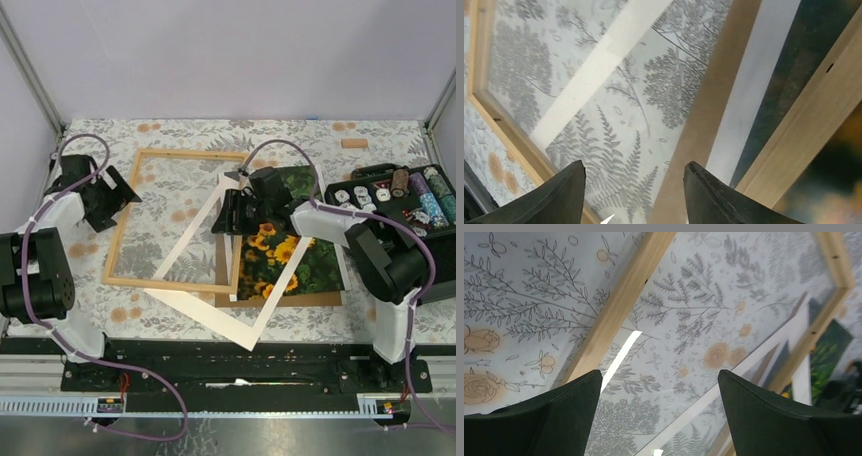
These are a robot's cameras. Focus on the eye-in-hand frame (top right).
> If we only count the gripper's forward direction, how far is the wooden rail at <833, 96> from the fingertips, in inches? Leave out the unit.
0.7
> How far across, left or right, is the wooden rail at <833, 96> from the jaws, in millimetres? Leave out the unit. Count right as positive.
+88
